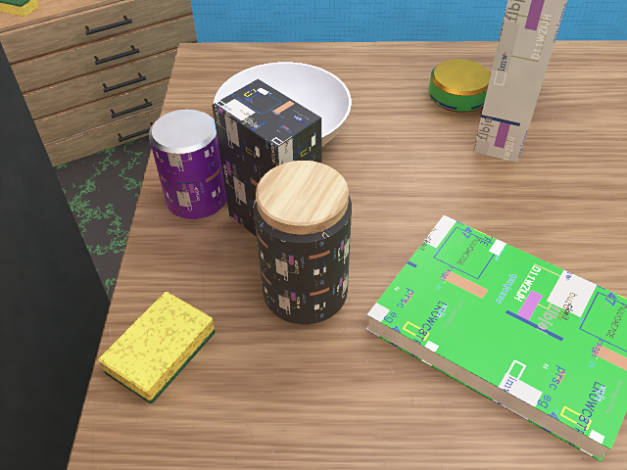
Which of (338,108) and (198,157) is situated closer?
(198,157)

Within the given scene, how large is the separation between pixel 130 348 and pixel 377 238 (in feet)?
0.967

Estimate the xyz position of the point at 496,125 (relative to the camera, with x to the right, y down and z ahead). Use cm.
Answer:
(22.4, -13.4, 78.8)

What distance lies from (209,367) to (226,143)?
0.227 meters

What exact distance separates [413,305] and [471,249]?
0.100 meters

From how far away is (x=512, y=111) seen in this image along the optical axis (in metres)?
0.765

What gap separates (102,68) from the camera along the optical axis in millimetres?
1845

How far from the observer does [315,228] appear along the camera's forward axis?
550 mm

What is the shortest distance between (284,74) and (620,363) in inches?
21.57

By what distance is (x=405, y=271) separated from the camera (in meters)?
0.667

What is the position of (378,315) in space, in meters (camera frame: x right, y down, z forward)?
(0.064, 0.079, 0.630)

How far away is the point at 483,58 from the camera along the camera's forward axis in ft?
3.192

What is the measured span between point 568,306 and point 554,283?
0.030 meters

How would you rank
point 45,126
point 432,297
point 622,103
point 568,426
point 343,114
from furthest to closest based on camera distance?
point 45,126
point 622,103
point 343,114
point 432,297
point 568,426

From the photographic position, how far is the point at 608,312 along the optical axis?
0.630 meters

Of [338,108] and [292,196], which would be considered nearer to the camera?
[292,196]

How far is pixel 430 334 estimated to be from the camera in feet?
2.019

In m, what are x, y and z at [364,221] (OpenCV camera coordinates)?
(0.060, -0.015, 0.751)

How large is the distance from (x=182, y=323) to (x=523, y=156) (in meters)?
0.482

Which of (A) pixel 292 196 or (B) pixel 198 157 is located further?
(B) pixel 198 157

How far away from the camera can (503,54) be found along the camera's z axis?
719mm

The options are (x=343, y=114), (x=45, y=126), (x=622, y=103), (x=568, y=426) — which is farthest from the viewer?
(x=45, y=126)

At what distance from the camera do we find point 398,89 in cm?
92.2
